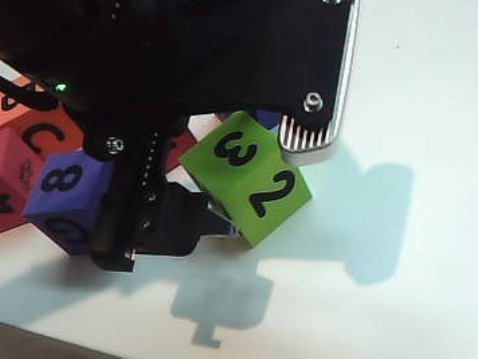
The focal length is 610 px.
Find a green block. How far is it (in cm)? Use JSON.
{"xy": [236, 164], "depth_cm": 33.7}
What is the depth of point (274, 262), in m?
0.360
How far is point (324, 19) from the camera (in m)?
0.230
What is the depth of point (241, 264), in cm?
36.9
